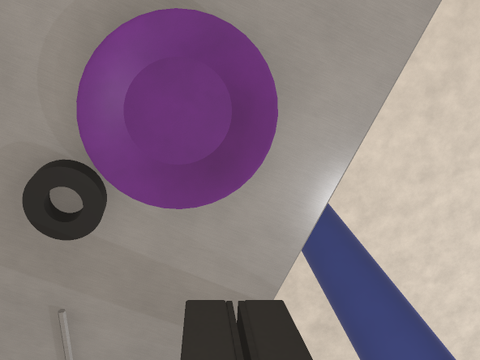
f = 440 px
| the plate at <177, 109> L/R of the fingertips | Left. |
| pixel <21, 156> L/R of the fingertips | Left. |
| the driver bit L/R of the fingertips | Left. |
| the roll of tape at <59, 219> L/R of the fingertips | Left. |
